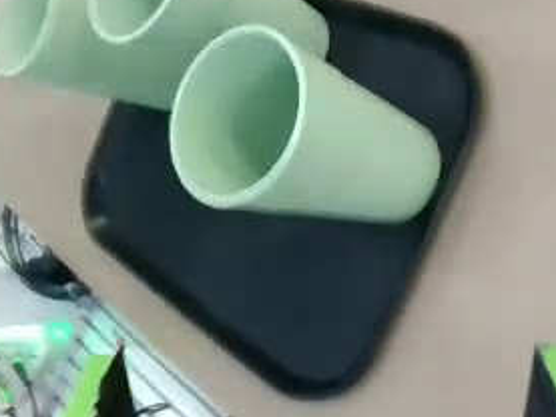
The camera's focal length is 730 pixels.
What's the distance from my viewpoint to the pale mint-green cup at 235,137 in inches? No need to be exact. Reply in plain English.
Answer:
The range from the camera to the pale mint-green cup at 235,137 is 16 in.
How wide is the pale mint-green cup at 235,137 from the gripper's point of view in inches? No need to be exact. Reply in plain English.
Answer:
The breadth of the pale mint-green cup at 235,137 is about 3 in.
